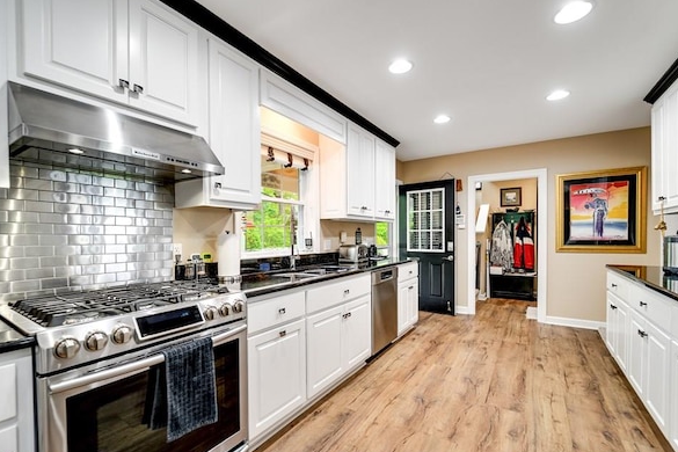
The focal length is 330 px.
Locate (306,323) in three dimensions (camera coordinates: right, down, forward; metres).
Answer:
(-0.22, 0.65, 2.20)

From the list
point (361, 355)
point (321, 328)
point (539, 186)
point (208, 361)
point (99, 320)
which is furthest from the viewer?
point (539, 186)

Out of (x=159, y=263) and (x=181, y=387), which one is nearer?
(x=181, y=387)

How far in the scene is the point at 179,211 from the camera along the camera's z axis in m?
2.10

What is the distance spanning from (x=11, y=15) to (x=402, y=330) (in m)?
3.77

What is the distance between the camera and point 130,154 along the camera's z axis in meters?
1.41

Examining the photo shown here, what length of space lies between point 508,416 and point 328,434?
4.01 ft

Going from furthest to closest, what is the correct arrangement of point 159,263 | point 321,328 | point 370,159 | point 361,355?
point 370,159 → point 361,355 → point 321,328 → point 159,263

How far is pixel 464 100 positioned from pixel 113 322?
3254mm

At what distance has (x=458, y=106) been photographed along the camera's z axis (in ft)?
11.1

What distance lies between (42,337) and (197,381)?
59 centimetres

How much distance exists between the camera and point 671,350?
181 cm

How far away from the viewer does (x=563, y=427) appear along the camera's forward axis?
214cm

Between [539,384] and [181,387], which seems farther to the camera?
[539,384]

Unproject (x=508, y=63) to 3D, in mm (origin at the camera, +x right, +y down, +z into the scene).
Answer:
(1255, -1208, 2555)

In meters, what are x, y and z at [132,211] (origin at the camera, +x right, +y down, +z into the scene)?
(-1.17, -0.08, 1.86)

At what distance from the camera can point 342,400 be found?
2456 millimetres

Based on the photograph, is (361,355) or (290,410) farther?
(361,355)

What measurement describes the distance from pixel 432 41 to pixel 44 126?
2159 mm

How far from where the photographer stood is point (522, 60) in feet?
8.28

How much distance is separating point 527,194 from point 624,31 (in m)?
4.83

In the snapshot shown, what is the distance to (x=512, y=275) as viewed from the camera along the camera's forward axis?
20.3 feet

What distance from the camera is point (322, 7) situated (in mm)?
1910
